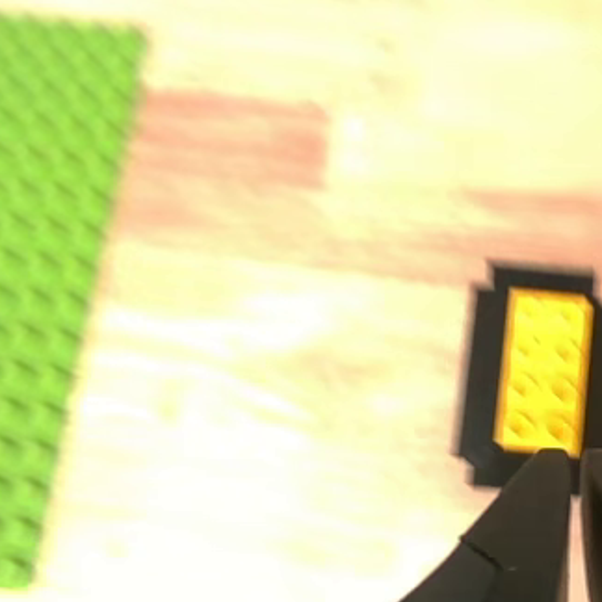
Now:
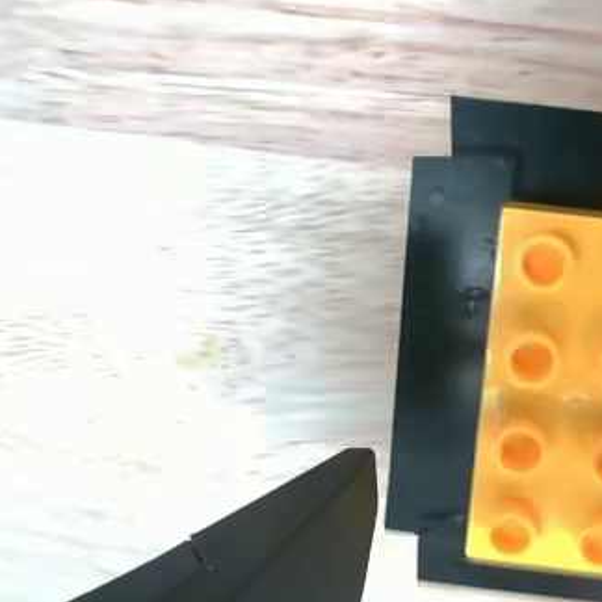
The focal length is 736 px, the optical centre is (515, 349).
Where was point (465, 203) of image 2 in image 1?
[492, 299]
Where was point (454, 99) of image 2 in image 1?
[488, 259]
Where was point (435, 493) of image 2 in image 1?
[474, 437]
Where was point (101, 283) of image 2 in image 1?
[322, 334]
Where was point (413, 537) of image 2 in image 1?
[462, 462]
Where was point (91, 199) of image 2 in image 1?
[325, 297]
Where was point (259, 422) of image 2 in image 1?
[389, 401]
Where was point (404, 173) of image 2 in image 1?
[466, 287]
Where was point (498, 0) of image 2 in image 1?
[507, 222]
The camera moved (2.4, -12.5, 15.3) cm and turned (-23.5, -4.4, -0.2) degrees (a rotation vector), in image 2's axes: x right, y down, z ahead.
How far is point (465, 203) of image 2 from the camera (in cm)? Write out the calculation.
Same point in image 1: (492, 299)
Lens distortion: small
With the camera's turn undone = (492, 299) rotated by (23.5, 4.4, 0.2) degrees = (551, -33)
Disparity in y = -33 - 203 = -236 px
Pixels from centre = -33 - 349 = -382 px
Depth = (focal length · move down - pixels from centre · move ahead) / disparity = (736 · (-12.5) - (-382) · 15.3) / (-236) = (-9200 - (-5844.6)) / (-236) = -3355.4 / (-236) = 14.2 cm
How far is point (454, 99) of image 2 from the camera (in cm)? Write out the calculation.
Same point in image 1: (488, 259)
Lens distortion: small
With the camera's turn undone = (488, 259) rotated by (23.5, 4.4, 0.2) degrees = (547, -84)
Disparity in y = -84 - 99 = -183 px
Pixels from centre = -84 - 349 = -433 px
Depth = (focal length · move down - pixels from centre · move ahead) / disparity = (736 · (-12.5) - (-433) · 15.3) / (-183) = (-9200 - (-6624.9)) / (-183) = -2575.1 / (-183) = 14.1 cm
